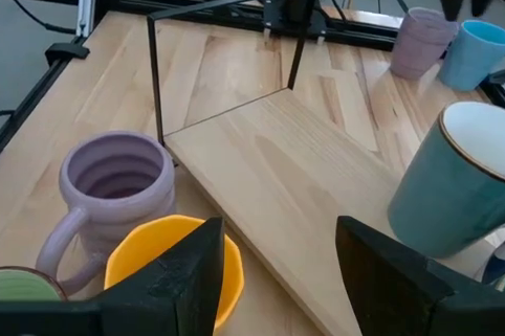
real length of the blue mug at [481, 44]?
Roughly 13.0 cm.
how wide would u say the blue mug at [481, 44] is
Roughly 8.2 cm.
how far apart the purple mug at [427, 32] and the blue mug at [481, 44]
Roughly 9.8 cm.
